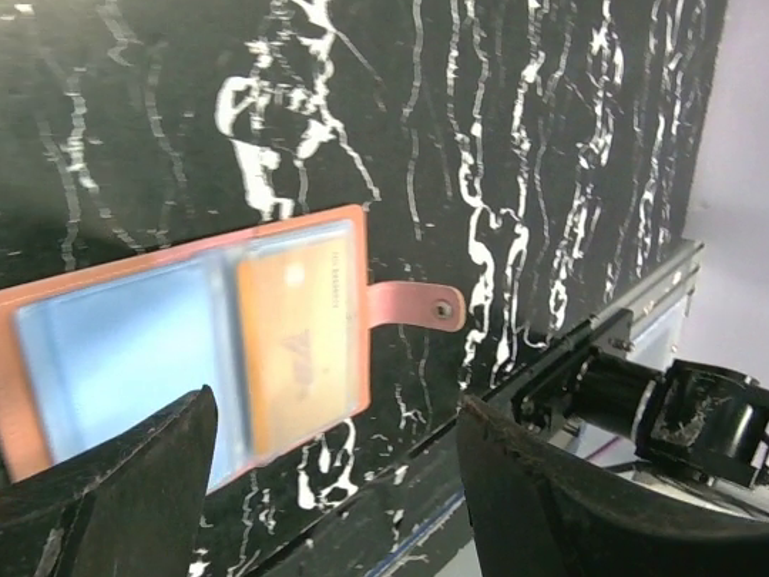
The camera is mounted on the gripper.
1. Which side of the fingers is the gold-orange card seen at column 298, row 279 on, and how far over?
Left 1.6 cm
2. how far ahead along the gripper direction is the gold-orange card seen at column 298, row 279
8.1 cm
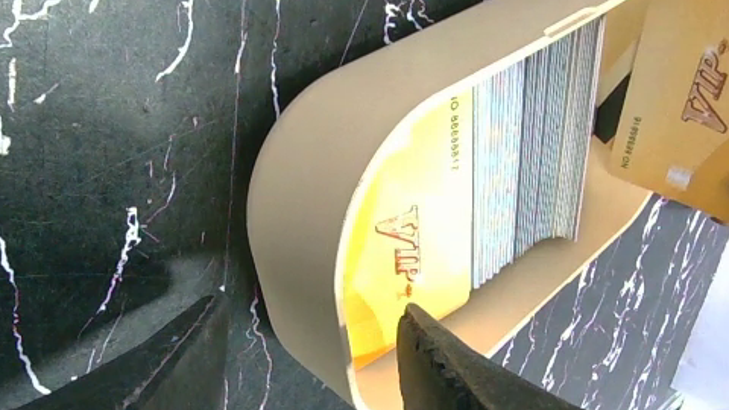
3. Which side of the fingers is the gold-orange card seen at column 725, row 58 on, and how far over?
Right 13.9 cm
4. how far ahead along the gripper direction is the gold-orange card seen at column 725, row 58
9.3 cm
